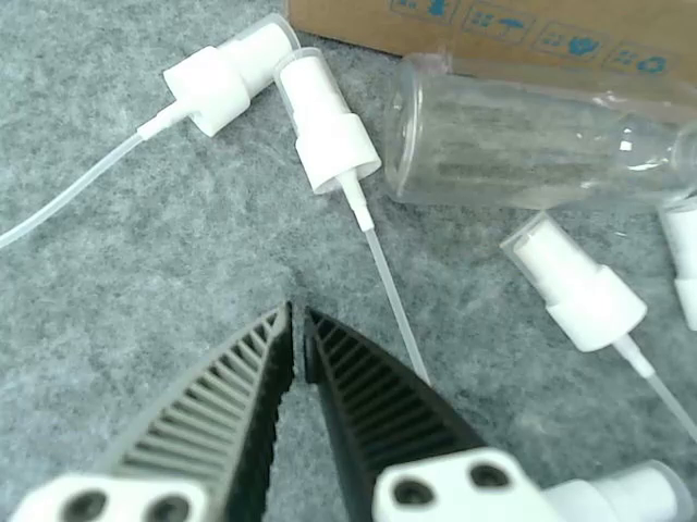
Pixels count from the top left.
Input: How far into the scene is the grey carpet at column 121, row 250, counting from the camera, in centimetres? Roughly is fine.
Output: 15 cm
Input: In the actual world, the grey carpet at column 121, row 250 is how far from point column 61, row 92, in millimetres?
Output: 58 mm
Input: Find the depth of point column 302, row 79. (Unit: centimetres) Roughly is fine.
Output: 15 cm
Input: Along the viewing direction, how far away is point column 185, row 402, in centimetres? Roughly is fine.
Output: 10 cm
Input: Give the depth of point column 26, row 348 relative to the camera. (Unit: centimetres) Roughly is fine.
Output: 15 cm
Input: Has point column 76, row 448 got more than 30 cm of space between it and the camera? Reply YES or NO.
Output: NO
